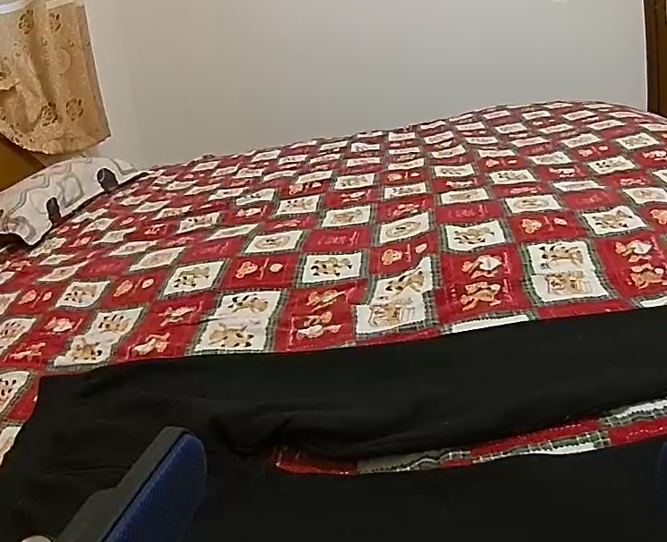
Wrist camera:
> Given the surface at (113, 165) and the surface at (142, 211), return the one farther from the camera.
the surface at (113, 165)
> Of the surface at (338, 464) and the surface at (181, 60), which has the smaller depth?
the surface at (338, 464)
> Camera-to-surface at (652, 99) range? Report lengths in feet.
7.4 ft
> Estimate the real-world distance between the surface at (652, 99) and the surface at (382, 465). Report lengths in feet.
8.5 ft
> Let me know the depth of the surface at (382, 465). Report lengths in feet.
1.2 ft
